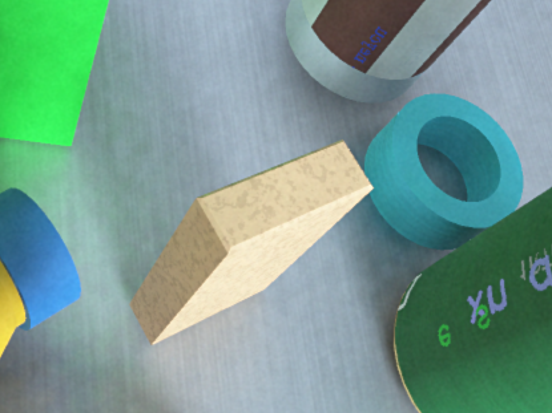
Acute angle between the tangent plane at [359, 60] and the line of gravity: 0 degrees
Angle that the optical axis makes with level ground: 56 degrees
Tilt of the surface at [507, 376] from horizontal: 90 degrees
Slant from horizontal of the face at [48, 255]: 26 degrees
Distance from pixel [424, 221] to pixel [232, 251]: 4 inches
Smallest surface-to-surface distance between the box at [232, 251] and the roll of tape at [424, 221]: 2 inches
